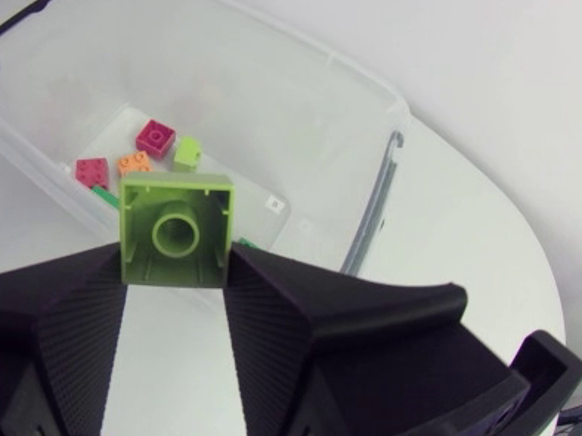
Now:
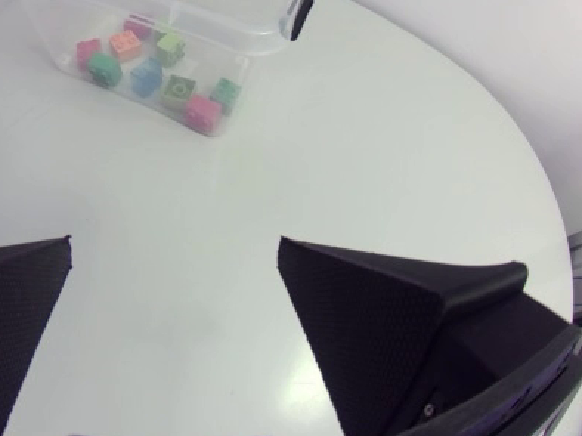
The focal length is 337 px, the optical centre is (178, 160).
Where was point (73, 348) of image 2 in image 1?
out of view
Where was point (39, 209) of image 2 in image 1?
hidden
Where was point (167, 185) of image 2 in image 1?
[163, 360]
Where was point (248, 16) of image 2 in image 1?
[291, 162]
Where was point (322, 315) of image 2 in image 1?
on the gripper
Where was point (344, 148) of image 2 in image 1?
hidden
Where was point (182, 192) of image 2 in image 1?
[178, 370]
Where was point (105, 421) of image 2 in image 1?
out of view
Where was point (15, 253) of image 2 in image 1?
on the gripper
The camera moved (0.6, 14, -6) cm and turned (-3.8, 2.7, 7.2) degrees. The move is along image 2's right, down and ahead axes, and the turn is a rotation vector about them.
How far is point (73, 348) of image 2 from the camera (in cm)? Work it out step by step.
In image 1: out of view, so can't triangulate
Depth by eye ≈ 26.2 cm
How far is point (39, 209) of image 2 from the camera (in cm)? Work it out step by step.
In image 1: hidden, so can't triangulate
Depth by eye ≈ 32.2 cm
